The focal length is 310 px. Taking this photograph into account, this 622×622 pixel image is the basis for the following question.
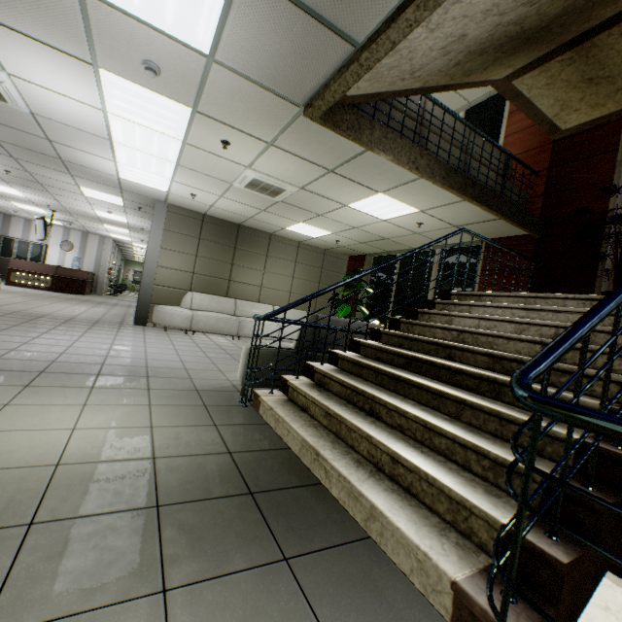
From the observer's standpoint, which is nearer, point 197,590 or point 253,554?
point 197,590

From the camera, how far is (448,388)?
248 cm

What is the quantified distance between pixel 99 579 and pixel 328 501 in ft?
3.82

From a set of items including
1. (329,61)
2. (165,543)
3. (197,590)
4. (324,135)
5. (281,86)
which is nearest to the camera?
(197,590)

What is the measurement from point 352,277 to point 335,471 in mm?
2289

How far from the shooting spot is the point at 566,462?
1.31 meters

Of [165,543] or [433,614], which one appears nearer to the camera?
[433,614]

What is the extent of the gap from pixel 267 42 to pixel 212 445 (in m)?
3.31

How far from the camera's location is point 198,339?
745 cm

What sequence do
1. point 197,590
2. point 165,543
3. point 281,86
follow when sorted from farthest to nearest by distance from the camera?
point 281,86
point 165,543
point 197,590

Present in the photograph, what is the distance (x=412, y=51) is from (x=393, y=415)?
3208 millimetres

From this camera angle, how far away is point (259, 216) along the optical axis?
7914mm

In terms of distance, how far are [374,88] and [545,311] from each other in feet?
9.81

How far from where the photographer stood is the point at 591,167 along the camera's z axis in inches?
207

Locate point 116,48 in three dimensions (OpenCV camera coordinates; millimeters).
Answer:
(-1872, -2526, 2988)

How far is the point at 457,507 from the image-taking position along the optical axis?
5.13ft

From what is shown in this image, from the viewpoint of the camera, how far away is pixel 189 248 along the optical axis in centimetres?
852

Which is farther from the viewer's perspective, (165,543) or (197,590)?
(165,543)

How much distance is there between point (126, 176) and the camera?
664 cm

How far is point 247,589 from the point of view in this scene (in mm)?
1219

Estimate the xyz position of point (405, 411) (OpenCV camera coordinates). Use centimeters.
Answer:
(69, 73, 226)

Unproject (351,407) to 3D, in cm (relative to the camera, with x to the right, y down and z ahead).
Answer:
(35, 84, 271)

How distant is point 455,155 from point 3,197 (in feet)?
49.5
